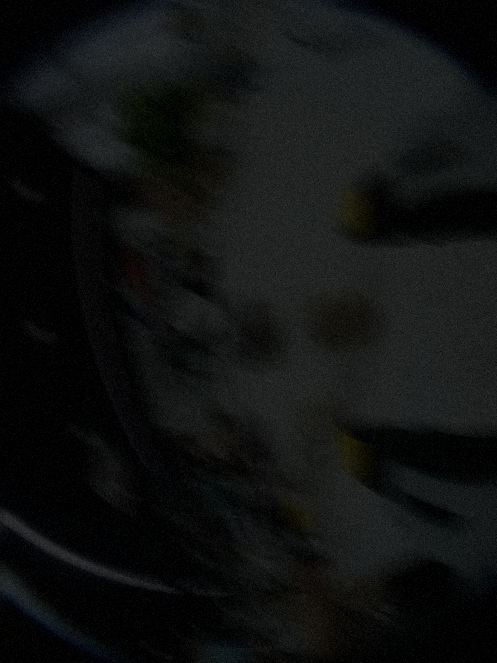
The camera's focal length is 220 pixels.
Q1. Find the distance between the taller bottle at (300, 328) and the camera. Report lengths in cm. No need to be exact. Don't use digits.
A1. fifteen centimetres

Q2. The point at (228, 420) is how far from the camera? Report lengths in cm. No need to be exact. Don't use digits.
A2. three hundred sixty-six centimetres

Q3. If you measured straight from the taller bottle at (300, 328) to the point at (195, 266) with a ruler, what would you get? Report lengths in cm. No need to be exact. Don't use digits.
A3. two hundred ninety-seven centimetres

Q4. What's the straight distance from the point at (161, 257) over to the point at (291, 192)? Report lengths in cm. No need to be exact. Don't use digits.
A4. four hundred seventy-three centimetres

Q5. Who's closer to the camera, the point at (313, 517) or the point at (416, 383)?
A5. the point at (416, 383)

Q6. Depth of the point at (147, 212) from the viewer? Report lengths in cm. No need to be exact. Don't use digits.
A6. three hundred ninety-two centimetres

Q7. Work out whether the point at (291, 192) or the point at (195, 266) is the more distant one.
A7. the point at (195, 266)

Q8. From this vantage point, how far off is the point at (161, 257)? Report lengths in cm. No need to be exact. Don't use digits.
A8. four hundred thirty centimetres

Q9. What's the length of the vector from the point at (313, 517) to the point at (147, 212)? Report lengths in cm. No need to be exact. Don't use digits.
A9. five hundred twenty-eight centimetres

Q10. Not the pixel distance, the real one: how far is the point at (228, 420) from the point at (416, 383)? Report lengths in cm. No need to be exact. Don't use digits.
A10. three hundred eighty-six centimetres

